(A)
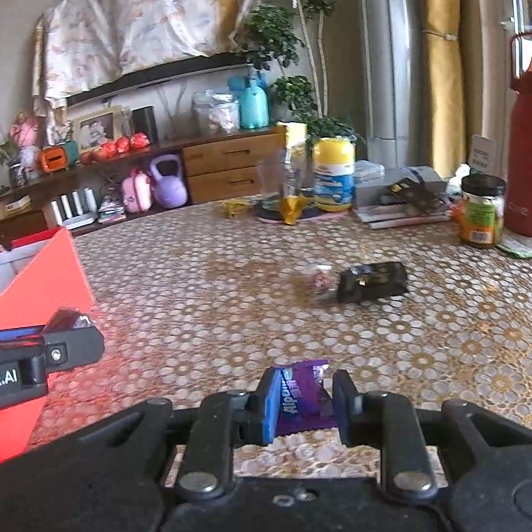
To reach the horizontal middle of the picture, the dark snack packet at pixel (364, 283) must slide left.
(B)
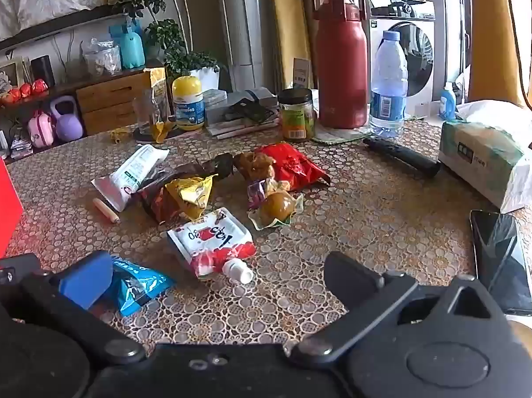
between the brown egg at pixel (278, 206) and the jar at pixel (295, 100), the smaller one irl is the brown egg.
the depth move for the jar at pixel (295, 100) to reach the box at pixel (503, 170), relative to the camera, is closer
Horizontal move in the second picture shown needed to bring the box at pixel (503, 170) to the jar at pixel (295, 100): left.
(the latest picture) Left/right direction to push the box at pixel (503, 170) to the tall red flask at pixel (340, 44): left.
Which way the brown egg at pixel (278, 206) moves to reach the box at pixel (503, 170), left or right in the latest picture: right.
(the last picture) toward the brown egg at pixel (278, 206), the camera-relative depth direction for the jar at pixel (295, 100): closer
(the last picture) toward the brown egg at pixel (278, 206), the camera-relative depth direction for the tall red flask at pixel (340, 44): closer
